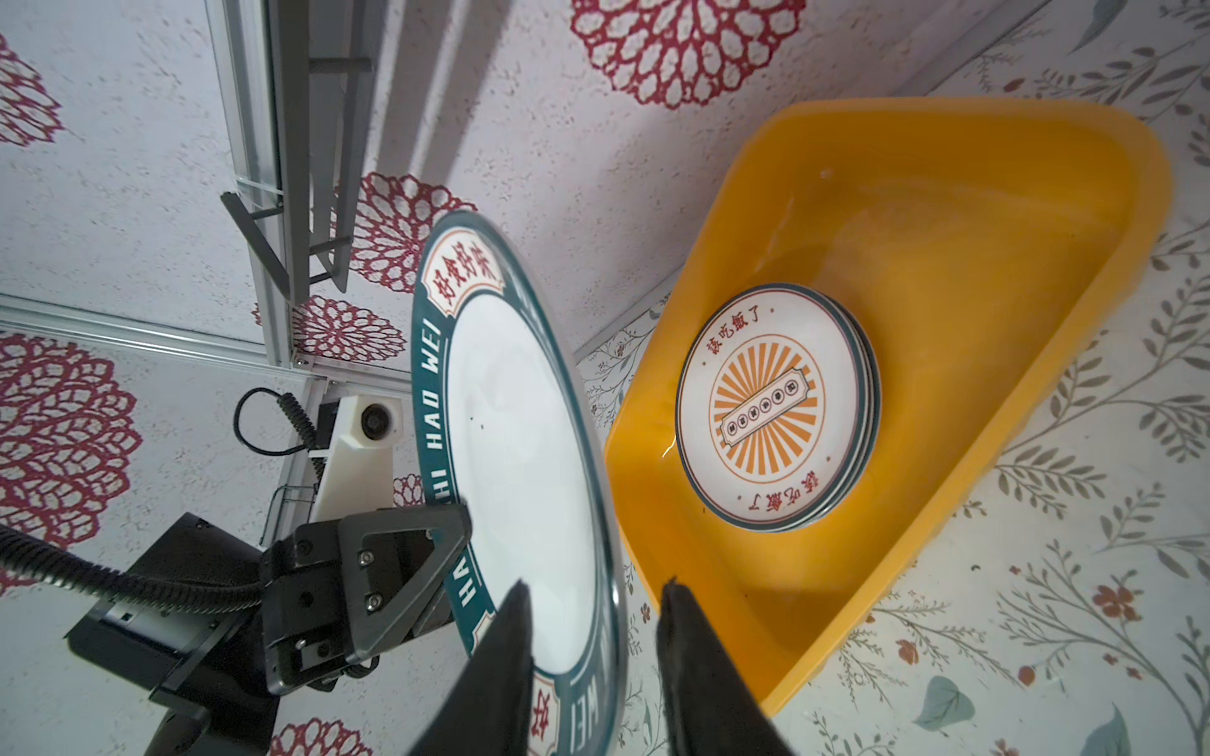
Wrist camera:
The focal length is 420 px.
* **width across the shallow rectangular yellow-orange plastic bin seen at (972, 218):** 24.8 cm.
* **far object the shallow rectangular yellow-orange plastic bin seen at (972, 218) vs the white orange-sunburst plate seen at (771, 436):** The white orange-sunburst plate.
